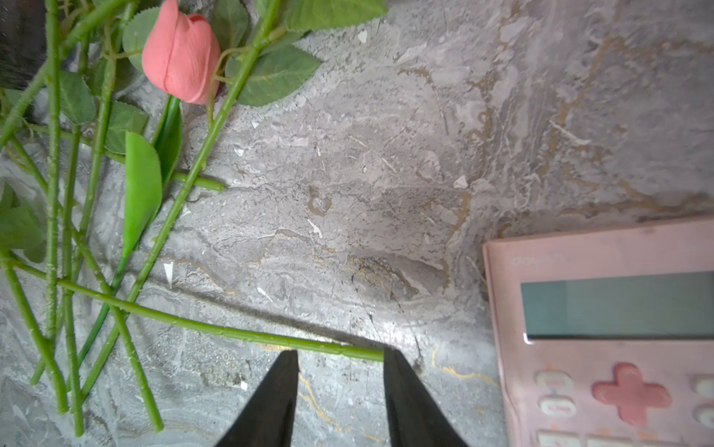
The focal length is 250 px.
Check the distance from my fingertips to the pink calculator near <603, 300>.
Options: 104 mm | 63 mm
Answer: 104 mm
